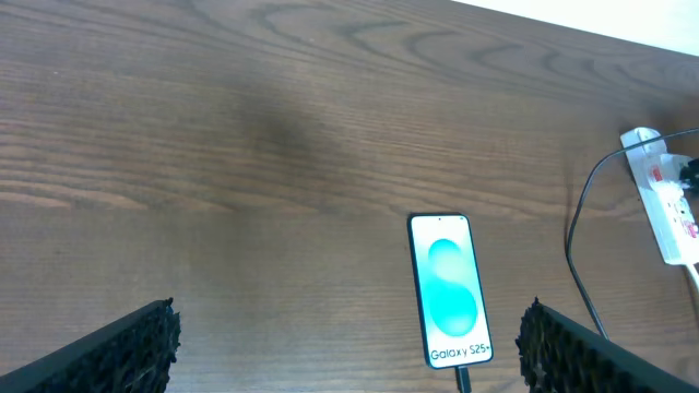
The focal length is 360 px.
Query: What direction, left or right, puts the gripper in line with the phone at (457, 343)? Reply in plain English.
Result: To center on the phone at (457, 343), the arm must translate right.
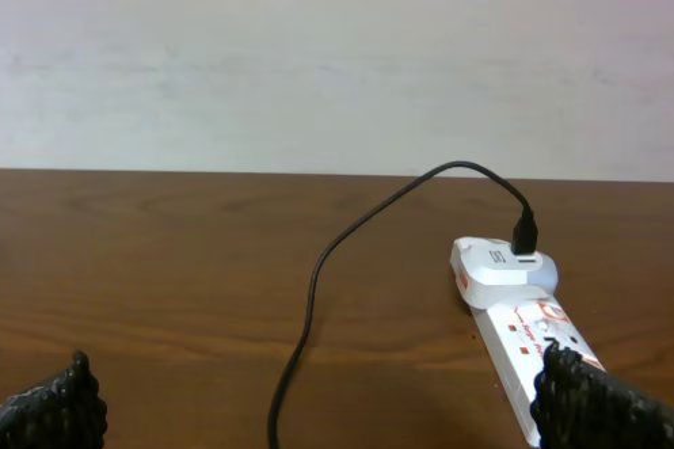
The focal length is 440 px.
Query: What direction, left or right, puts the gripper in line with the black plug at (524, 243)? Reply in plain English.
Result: To center on the black plug at (524, 243), the arm must translate right.
